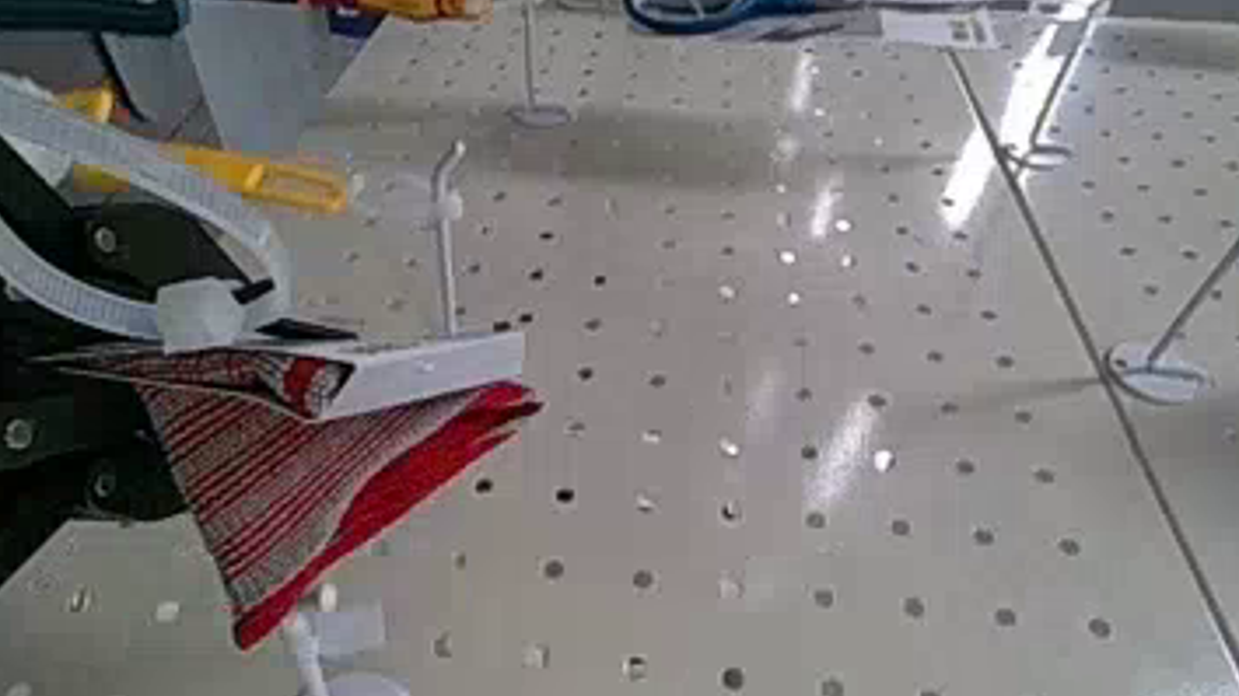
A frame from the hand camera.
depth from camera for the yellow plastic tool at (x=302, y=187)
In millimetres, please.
The yellow plastic tool at (x=302, y=187) lies at roughly 252 millimetres from the camera.

